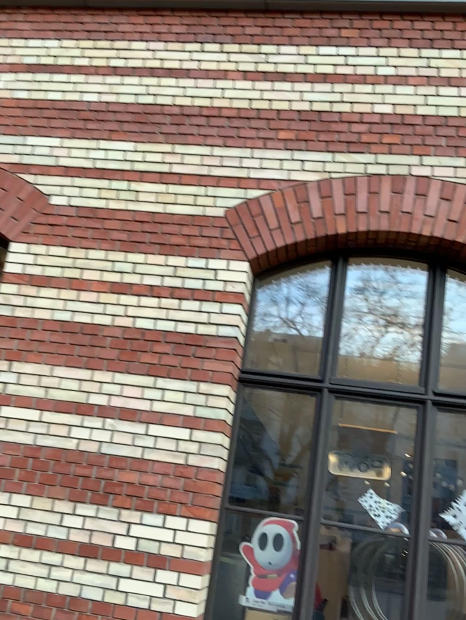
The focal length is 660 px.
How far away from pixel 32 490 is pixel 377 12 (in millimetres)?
3751

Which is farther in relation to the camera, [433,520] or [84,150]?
[84,150]

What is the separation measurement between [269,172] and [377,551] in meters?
2.36

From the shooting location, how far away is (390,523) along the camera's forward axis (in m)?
3.71

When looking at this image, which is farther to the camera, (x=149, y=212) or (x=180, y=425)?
(x=149, y=212)

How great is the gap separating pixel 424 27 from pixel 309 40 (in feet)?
2.43

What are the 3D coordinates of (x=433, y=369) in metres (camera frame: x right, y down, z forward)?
(1.19, 0.36, 3.90)

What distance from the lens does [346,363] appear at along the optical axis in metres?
3.98

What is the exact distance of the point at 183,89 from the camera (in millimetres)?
4484

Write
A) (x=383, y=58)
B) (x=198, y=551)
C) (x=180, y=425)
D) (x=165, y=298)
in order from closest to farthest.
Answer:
(x=198, y=551) < (x=180, y=425) < (x=165, y=298) < (x=383, y=58)

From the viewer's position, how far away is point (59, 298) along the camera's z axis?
4.09 meters

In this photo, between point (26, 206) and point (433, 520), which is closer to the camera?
point (433, 520)

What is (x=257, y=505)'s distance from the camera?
394cm

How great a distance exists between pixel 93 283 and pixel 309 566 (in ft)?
6.96

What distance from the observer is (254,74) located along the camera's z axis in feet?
14.5

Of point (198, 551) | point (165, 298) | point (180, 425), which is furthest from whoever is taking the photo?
point (165, 298)

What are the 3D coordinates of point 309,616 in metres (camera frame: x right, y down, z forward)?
(0.43, 1.72, 3.63)

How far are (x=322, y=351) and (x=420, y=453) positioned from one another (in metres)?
0.83

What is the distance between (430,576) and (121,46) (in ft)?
13.0

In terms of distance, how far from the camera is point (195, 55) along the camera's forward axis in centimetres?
456

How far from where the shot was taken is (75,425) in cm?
383

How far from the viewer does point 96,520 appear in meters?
3.64

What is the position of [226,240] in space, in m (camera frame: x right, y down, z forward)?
(-0.04, -0.43, 4.08)
